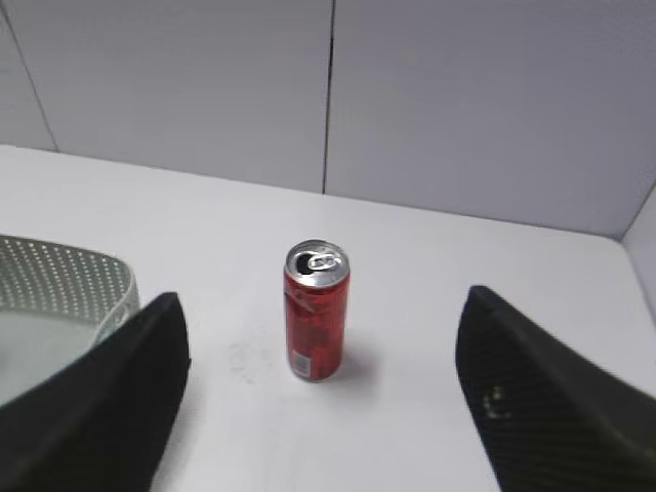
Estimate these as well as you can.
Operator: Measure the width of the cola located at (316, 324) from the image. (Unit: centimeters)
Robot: 5.1
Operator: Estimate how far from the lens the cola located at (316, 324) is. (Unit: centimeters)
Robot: 41.6
